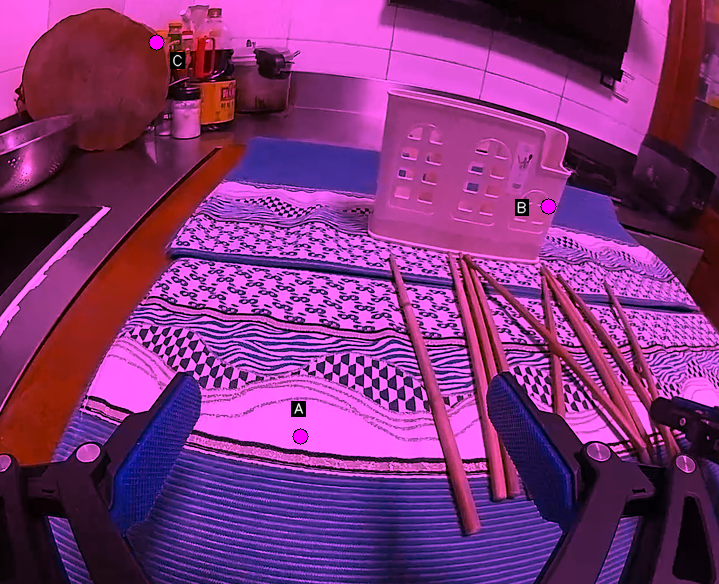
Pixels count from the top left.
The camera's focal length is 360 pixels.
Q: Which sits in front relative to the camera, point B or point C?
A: point B
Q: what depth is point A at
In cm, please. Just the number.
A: 18.2
